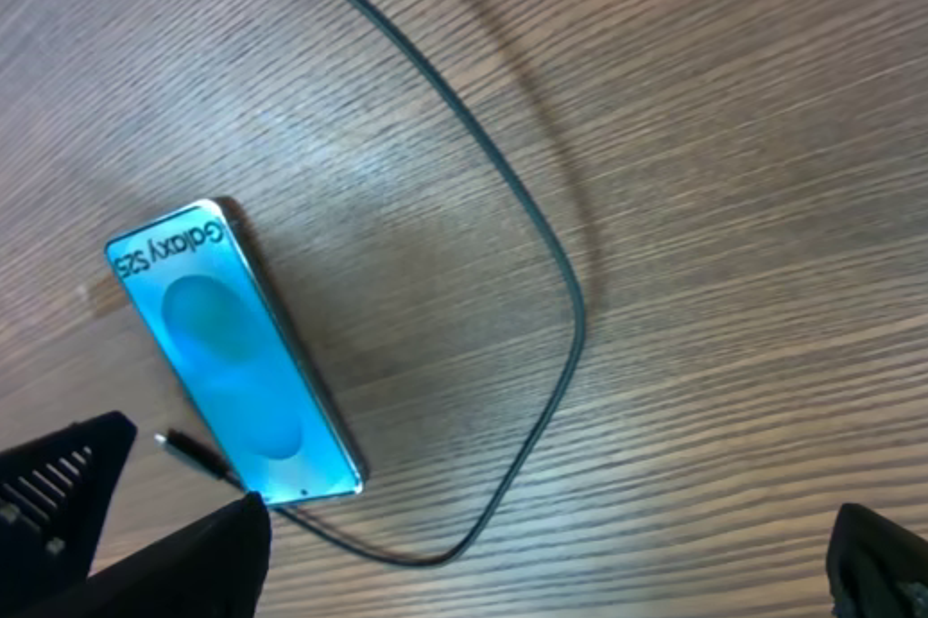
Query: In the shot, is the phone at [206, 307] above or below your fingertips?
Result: above
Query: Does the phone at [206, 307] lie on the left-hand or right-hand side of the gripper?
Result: left
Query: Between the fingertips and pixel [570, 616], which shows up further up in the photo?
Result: the fingertips
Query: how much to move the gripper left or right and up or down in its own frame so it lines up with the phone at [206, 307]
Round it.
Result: left by 15 cm / down by 3 cm
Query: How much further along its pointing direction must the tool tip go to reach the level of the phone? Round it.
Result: 16 cm
